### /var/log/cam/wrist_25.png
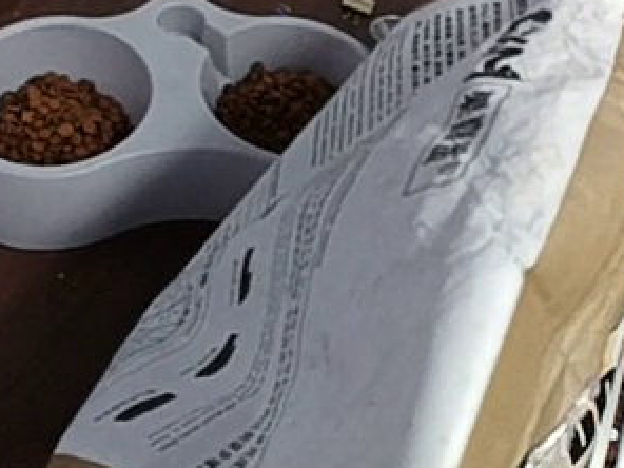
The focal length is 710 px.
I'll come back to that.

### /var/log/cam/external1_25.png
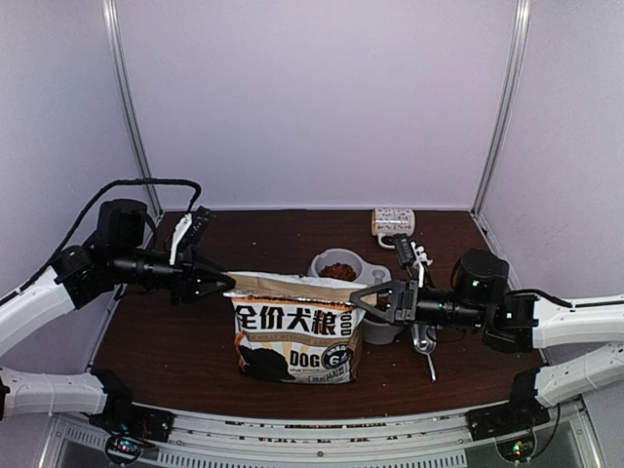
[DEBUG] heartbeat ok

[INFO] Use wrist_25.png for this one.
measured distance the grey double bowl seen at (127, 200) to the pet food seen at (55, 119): 0.074 m
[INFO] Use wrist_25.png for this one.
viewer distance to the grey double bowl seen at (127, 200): 0.399 m
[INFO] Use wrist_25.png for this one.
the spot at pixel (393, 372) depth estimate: 0.107 m
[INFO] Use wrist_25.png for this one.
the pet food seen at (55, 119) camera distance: 0.414 m
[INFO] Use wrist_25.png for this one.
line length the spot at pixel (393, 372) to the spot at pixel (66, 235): 0.323 m
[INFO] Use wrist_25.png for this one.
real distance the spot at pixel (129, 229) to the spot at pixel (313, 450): 0.327 m
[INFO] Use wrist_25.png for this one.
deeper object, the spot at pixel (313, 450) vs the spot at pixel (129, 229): the spot at pixel (129, 229)
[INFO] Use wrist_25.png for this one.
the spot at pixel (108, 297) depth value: 0.388 m
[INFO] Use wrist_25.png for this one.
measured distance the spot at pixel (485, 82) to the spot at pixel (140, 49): 0.315 m
